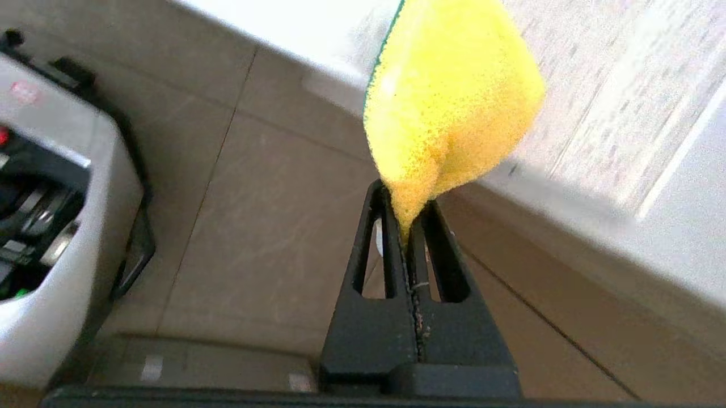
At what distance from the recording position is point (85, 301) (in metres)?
0.70

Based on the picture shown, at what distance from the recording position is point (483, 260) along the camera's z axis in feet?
3.40

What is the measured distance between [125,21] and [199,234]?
1.711ft

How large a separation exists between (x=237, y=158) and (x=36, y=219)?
42.6 centimetres

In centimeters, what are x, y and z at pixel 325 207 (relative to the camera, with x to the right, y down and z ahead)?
(-12.0, 1.1, 110.9)

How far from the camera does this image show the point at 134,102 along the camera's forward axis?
0.83 metres

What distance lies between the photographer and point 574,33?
0.570 feet

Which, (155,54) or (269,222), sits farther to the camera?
(269,222)

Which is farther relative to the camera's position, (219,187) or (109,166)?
(219,187)

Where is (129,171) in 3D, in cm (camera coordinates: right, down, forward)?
(-44.0, -6.0, 67.4)

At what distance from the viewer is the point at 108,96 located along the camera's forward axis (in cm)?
80.5

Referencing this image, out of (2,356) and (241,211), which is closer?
(2,356)

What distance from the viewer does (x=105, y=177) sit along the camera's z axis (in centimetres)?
63.6

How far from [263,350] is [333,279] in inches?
12.54

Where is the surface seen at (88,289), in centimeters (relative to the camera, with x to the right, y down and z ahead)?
(-53.3, 16.5, 69.3)

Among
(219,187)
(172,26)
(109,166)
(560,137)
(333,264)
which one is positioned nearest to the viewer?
(560,137)

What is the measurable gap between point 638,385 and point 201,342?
1069 millimetres

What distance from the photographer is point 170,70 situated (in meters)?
0.84

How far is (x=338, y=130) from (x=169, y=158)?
0.45m

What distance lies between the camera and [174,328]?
3.373 feet

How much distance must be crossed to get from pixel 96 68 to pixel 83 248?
400 millimetres

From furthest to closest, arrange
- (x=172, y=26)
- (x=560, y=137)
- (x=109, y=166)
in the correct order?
(x=172, y=26) → (x=109, y=166) → (x=560, y=137)

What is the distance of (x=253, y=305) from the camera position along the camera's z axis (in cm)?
110.6
